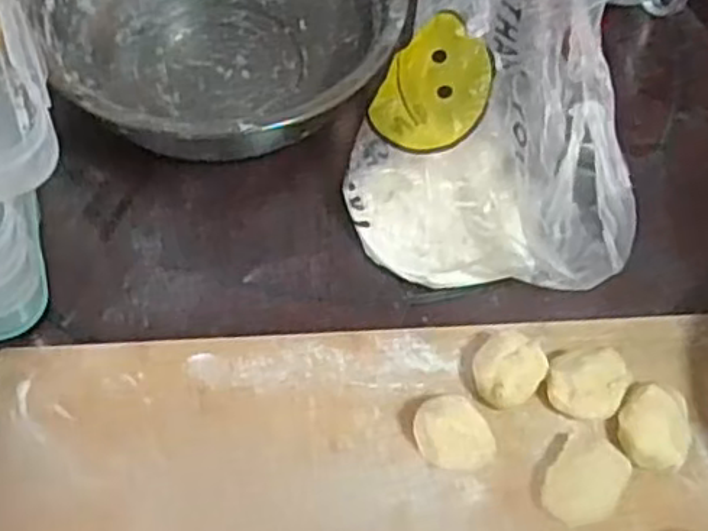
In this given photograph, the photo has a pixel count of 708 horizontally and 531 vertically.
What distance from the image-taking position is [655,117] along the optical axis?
74.6 cm

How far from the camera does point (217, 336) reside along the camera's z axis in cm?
58.8

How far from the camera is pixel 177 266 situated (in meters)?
0.622

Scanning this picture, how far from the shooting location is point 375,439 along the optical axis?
0.552m

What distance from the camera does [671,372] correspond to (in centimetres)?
58.5

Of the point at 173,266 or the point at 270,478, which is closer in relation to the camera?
the point at 270,478

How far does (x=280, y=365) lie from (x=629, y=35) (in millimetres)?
455

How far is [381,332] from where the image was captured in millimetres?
589

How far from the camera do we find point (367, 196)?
0.622 metres

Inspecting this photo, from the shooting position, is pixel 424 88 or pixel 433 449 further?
pixel 424 88

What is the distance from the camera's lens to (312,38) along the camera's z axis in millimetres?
738

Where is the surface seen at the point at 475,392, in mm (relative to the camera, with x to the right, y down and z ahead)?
(80, 83, 565)

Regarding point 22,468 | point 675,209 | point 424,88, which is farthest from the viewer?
point 675,209

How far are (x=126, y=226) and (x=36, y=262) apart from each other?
0.070 meters

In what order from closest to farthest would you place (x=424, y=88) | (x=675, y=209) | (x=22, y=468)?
1. (x=22, y=468)
2. (x=424, y=88)
3. (x=675, y=209)

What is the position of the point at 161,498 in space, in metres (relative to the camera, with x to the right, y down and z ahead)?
(-0.118, 0.143, 0.524)

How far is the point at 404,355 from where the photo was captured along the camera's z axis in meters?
0.582

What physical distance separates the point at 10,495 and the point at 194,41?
39.9 cm

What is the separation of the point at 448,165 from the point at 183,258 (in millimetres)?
213

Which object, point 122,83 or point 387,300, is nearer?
point 387,300

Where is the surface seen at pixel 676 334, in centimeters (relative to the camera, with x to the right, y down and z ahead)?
(22.4, 4.8, 60.3)

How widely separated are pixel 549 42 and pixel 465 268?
0.174 meters

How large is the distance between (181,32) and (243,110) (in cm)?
9.6
